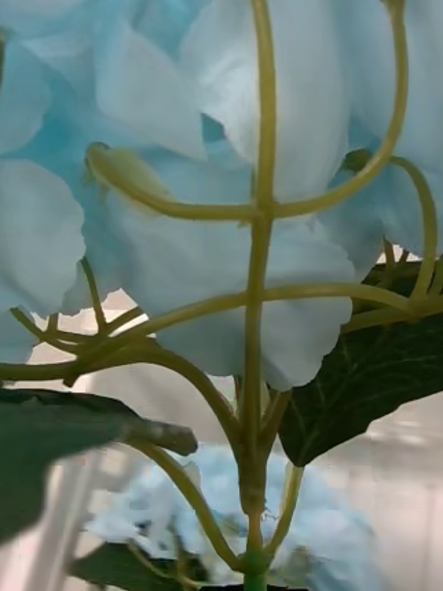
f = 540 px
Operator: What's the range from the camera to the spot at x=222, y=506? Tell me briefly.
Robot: Approximately 0.293 metres.
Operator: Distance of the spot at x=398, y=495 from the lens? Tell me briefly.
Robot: Estimated at 0.322 metres.
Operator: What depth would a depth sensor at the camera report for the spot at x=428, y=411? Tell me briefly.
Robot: Around 0.337 metres.
